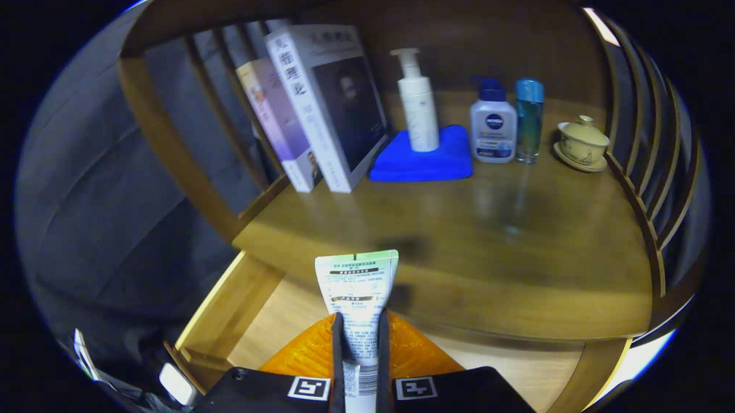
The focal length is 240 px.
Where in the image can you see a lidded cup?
(582, 142)

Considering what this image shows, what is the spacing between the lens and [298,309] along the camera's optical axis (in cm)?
31.6

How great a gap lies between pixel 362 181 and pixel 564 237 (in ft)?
0.896

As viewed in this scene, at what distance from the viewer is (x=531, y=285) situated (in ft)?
0.516

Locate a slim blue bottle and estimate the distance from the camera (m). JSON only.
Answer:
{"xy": [529, 120], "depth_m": 0.238}

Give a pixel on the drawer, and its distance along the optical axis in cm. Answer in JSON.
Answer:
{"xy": [236, 313], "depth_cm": 28.4}

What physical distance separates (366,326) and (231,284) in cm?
26.0

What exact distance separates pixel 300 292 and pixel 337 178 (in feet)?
0.684

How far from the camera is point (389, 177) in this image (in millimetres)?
319

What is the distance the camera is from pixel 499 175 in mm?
282

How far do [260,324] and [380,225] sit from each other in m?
0.262

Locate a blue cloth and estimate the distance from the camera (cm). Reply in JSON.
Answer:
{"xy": [421, 156], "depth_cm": 32.0}

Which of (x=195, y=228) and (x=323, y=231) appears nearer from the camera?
(x=323, y=231)

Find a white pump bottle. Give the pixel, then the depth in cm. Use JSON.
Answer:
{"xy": [419, 101], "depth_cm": 28.7}

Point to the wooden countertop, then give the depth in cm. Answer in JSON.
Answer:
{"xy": [476, 240], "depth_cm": 21.3}

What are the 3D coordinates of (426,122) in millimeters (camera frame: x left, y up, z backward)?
(-82, 135, -308)

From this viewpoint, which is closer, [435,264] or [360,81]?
[435,264]

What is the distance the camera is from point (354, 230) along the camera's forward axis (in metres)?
0.268

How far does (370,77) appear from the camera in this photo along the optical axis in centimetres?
32.5

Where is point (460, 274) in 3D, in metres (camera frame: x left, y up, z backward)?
(-0.081, -0.067, -0.189)

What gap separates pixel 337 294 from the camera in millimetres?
126

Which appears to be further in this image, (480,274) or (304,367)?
(480,274)

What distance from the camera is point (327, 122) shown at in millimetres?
262
